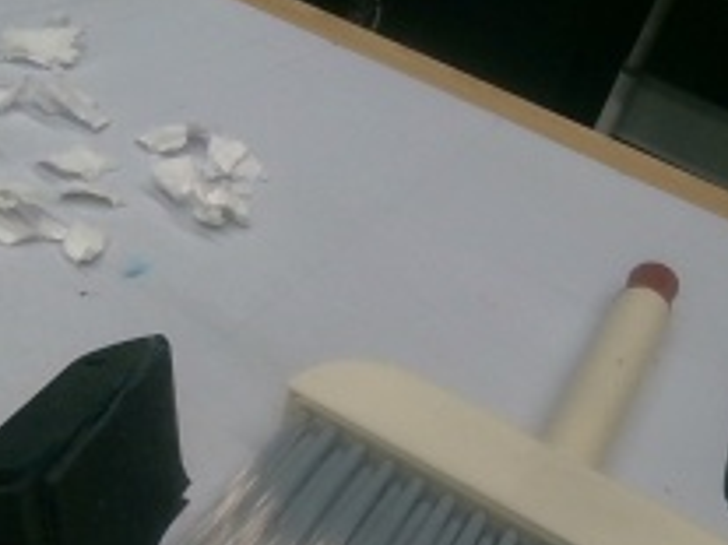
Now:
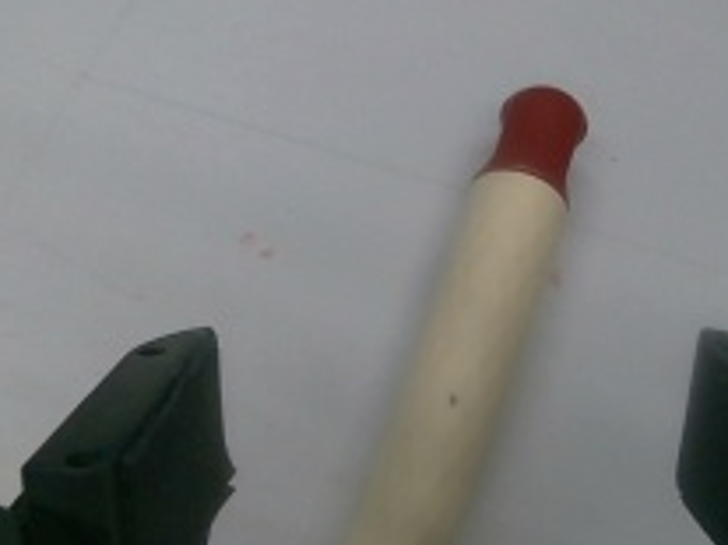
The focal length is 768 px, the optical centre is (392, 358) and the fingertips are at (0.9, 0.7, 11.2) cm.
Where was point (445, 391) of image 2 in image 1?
[616, 356]
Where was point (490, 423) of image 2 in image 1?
[630, 395]
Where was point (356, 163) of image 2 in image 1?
[543, 279]
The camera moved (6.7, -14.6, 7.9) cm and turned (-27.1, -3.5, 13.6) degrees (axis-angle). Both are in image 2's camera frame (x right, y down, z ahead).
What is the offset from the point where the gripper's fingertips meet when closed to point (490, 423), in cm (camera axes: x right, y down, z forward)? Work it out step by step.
Match in image 1: (630, 395)
Lens distortion: small
Corrected for the turn = (630, 395) rotated by (27.1, 3.5, -13.6) degrees = (669, -65)
Parallax in y = -65 - 423 = -488 px
Pixels from centre = -65 - 358 = -423 px
Depth = (focal length * move down - pixels from centre * move ahead) / parallax = (768 * (-14.6) - (-423) * 7.9) / (-488) = (-11212.8 - (-3341.7)) / (-488) = -7871.1 / (-488) = 16.1 cm
Right of the camera = (x - centre x) * depth / focal length = (490 - 392) * 16.1 / 768 = 2.1 cm
Down from the camera = (y - centre y) * depth / focal length = (423 - 358) * 16.1 / 768 = 1.4 cm
From the fingertips = (right, down, depth) - fingertips = (2.1, 1.4, 16.1) - (0.9, 0.7, 11.2) = (1.2, 0.7, 4.9) cm
Between the fingers? no
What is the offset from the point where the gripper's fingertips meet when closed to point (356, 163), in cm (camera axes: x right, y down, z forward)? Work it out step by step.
Match in image 1: (543, 279)
Lens distortion: small
Corrected for the turn = (543, 279) rotated by (27.1, 3.5, -13.6) degrees = (551, -192)
Parallax in y = -192 - 163 = -355 px
Pixels from centre = -192 - 358 = -550 px
Depth = (focal length * move down - pixels from centre * move ahead) / parallax = (768 * (-14.6) - (-550) * 7.9) / (-355) = (-11212.8 - (-4345)) / (-355) = -6867.8 / (-355) = 19.3 cm
Right of the camera = (x - centre x) * depth / focal length = (356 - 392) * 19.3 / 768 = -0.9 cm
Down from the camera = (y - centre y) * depth / focal length = (163 - 358) * 19.3 / 768 = -4.9 cm
From the fingertips = (right, down, depth) - fingertips = (-0.9, -4.9, 19.3) - (0.9, 0.7, 11.2) = (-1.8, -5.6, 8.1) cm
Between the fingers? no
